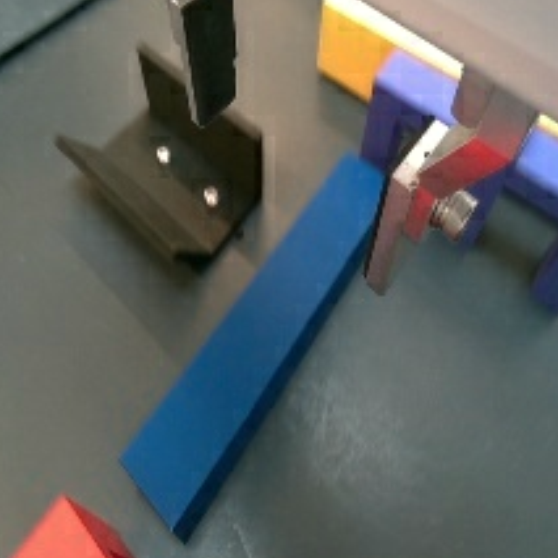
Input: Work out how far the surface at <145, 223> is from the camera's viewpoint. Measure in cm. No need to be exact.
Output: about 25 cm
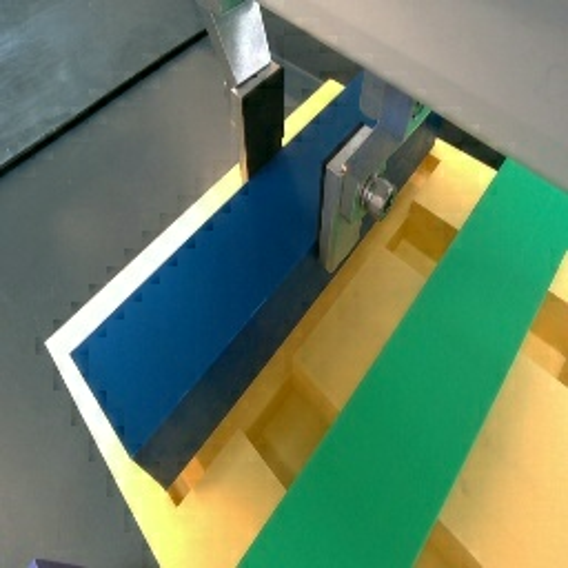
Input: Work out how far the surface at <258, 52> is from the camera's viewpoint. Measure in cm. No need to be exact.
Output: about 14 cm
